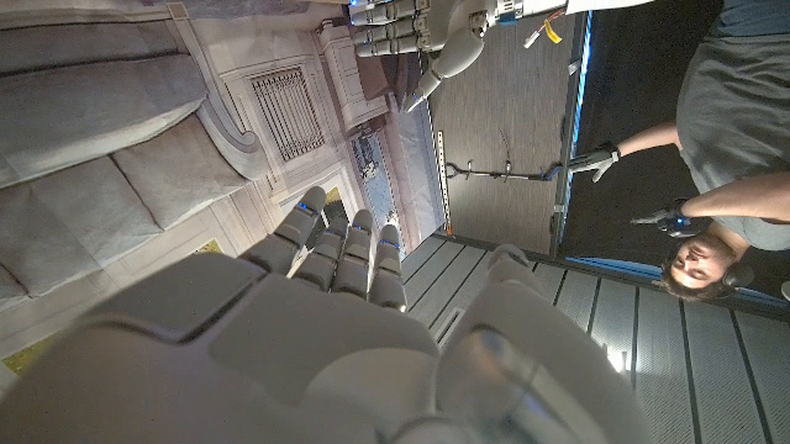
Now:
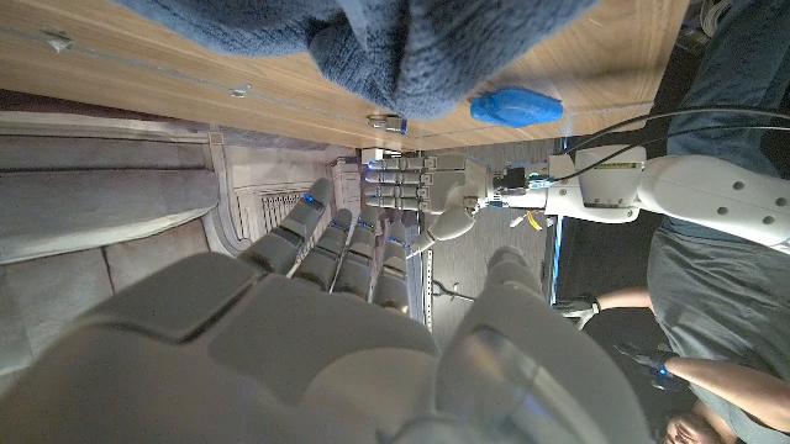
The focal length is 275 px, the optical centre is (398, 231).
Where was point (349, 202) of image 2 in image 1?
[346, 76]
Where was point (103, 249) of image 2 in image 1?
[111, 157]
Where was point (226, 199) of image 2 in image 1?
[214, 87]
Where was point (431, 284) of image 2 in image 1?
[444, 166]
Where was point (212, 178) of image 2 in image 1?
[191, 63]
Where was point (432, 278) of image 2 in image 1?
[445, 159]
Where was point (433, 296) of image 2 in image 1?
[448, 178]
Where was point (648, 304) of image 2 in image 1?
[674, 139]
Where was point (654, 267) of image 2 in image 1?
[687, 90]
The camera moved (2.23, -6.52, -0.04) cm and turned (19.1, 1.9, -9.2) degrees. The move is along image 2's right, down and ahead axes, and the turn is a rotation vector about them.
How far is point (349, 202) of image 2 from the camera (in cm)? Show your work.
Same point in image 1: (346, 76)
Lens distortion: small, but non-square pixels can throw off triangulation
Depth by eye ≈ 85.7 cm
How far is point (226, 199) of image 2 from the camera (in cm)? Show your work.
Same point in image 1: (214, 87)
Lens distortion: small, but non-square pixels can throw off triangulation
Depth by eye ≈ 62.0 cm
